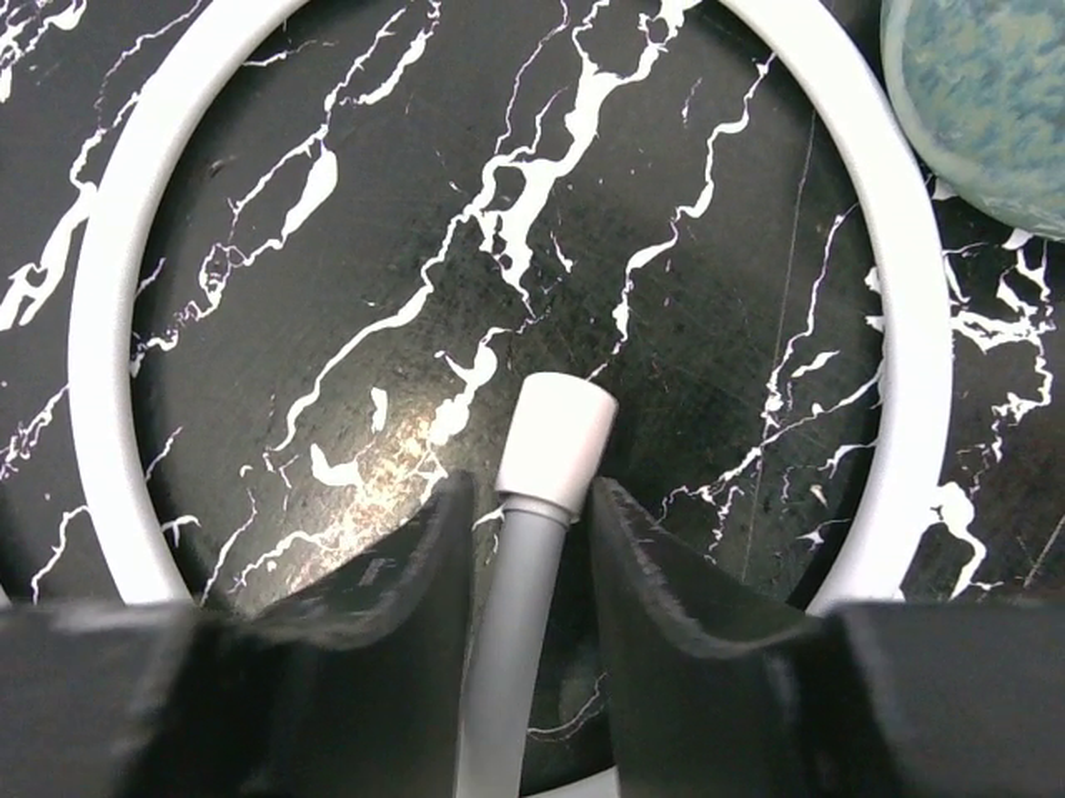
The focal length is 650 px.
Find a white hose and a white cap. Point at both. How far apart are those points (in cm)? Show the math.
White hose: at (804, 34), depth ≈ 15.7 cm
White cap: at (563, 414), depth ≈ 14.3 cm
Offset in the image plane ≈ 11.0 cm
Depth offset = 15.7 - 14.3 = 1.4 cm
Total distance = √(offset in the image plane² + depth offset²) = √(11.0² + 1.4²) = 11.1 cm
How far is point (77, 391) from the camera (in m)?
0.173
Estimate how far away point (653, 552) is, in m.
0.097
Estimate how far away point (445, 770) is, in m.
0.095
